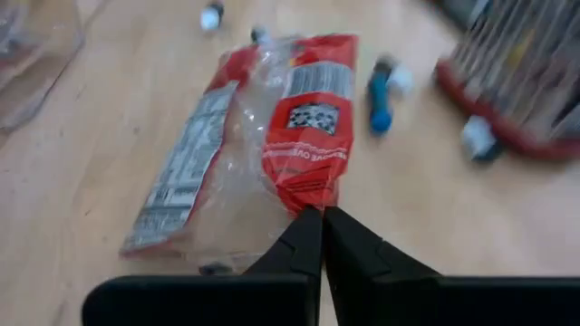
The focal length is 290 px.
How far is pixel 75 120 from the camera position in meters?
0.19

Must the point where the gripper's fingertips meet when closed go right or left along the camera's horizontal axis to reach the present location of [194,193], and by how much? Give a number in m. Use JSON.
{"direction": "left", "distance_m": 0.055}

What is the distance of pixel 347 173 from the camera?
20.7 centimetres

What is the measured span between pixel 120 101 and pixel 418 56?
337mm

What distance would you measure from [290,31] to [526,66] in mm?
238

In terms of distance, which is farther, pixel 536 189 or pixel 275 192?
pixel 536 189

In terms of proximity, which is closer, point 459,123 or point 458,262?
point 458,262

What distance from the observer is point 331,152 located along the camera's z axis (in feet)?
0.39

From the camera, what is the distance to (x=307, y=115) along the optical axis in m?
0.13

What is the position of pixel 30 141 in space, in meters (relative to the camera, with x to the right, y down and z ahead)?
(-0.159, -0.014, 0.176)

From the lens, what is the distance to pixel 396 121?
26.2cm

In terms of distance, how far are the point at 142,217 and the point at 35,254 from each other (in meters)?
0.05

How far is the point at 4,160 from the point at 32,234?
5.8 cm

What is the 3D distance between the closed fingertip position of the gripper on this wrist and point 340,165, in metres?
0.02

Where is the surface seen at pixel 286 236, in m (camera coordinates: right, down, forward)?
(-0.001, 0.019, 0.076)

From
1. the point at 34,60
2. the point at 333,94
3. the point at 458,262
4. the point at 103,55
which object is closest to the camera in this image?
the point at 333,94

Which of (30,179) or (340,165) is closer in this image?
(340,165)

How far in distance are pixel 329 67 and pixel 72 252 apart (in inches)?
6.23

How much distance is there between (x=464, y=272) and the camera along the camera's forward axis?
17.0 cm

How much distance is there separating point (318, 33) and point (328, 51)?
0.21 m

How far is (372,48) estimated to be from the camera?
0.36 meters

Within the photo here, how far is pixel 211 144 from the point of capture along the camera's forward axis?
0.15 metres

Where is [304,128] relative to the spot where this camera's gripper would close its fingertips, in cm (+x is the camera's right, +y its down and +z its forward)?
(-0.5, -3.4, 1.9)

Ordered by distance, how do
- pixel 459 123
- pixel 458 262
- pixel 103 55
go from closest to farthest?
pixel 458 262 → pixel 103 55 → pixel 459 123

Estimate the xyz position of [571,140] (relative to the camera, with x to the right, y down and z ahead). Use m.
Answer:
(0.242, -0.020, 0.250)

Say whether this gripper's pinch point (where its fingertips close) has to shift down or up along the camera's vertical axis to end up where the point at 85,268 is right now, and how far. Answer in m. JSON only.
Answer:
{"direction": "down", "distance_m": 0.030}

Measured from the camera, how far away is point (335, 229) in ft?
0.27
